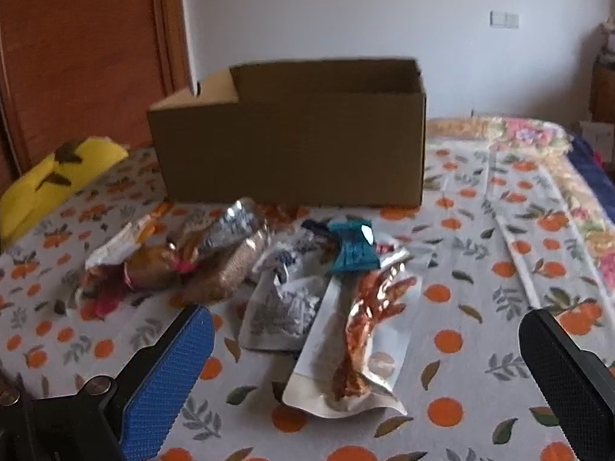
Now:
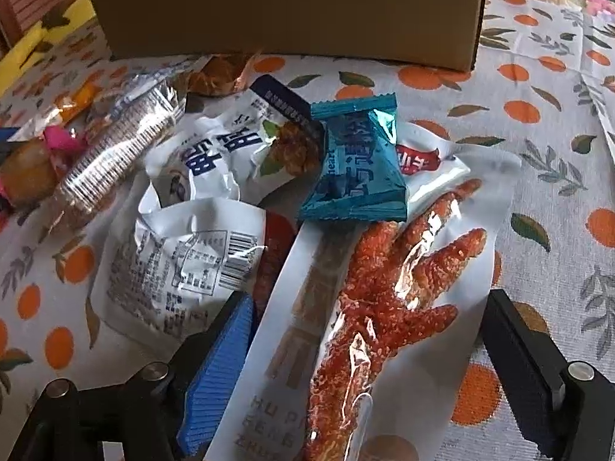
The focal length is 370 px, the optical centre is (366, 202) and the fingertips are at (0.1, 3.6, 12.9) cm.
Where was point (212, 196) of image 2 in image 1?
[309, 275]
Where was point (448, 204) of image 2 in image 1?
[399, 265]
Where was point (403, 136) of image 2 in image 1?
[377, 237]
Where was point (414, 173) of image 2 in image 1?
[382, 253]
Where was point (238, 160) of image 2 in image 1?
[306, 258]
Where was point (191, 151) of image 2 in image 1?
[282, 256]
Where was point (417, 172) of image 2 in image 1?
[384, 253]
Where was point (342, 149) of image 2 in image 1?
[349, 243]
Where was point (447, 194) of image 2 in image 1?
[399, 261]
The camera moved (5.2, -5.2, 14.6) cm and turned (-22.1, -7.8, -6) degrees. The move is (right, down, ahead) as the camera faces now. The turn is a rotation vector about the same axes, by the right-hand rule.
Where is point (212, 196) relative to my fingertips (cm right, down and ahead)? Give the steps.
Match in image 1: (309, 275)
Lens distortion: small
Corrected for the turn = (309, 275) rotated by (22.1, 7.8, 6) degrees = (361, 127)
Disparity in x = 361 - 212 = 149 px
Pixels from centre = 361 - 366 = -5 px
Depth = (focal length · move right - pixels from centre · move ahead) / disparity = (370 · 5.2 - (-5) · 14.6) / 149 = (1924 - (-73)) / 149 = 1997 / 149 = 13.4 cm
Right of the camera ≈ -6.0 cm
Down from the camera ≈ -0.2 cm
From the fingertips = (right, down, depth) - fingertips = (-6.0, -0.2, 13.4) - (0.1, 3.6, 12.9) = (-6.1, -3.8, 0.5) cm
Between the fingers? no
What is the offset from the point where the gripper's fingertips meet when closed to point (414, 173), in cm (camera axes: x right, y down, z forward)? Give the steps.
Match in image 1: (382, 253)
Lens distortion: too large to triangulate
Depth by eye ≈ 14.3 cm
Right of the camera = (x - centre x) · depth / focal length = (414 - 366) · 14.3 / 370 = 1.9 cm
Down from the camera = (y - centre y) · depth / focal length = (173 - 202) · 14.3 / 370 = -1.1 cm
From the fingertips = (right, down, depth) - fingertips = (1.9, -1.1, 14.3) - (0.1, 3.6, 12.9) = (1.8, -4.7, 1.4) cm
Between the fingers? no
